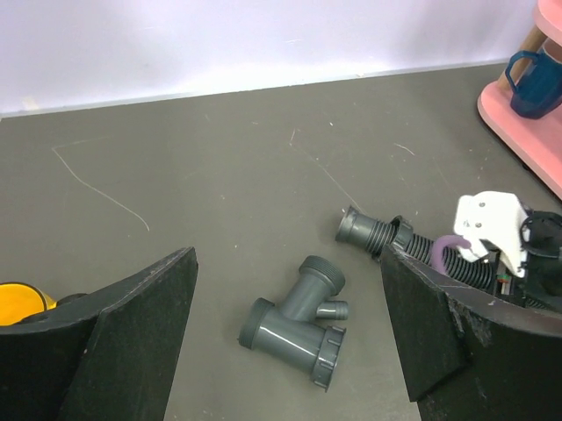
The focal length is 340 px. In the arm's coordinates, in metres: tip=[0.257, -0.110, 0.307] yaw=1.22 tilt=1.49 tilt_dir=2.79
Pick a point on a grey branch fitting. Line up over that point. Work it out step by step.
Grey branch fitting: at (282, 331)
Where the gripper would land: (272, 377)
Error right in the image ≈ 0.007 m
Error up in the image ≈ 0.038 m
Image right, in the arm's axes = (cos(yaw), sin(yaw)) = (cos(1.22), sin(1.22)) = (0.344, 0.939)
Image up, in the arm's axes = (-sin(yaw), cos(yaw)) = (-0.939, 0.344)
Move = error right × image right + error up × image up = 0.007 × (0.344, 0.939) + 0.038 × (-0.939, 0.344) = (-0.033, 0.020) m
New position = tip + move = (0.257, -0.110) + (-0.033, 0.020) = (0.224, -0.090) m
Distance to move = √((-0.033)² + 0.020²) = 0.039 m
Lined up already (within 0.02 m)? 0.039 ≥ 0.02, so no
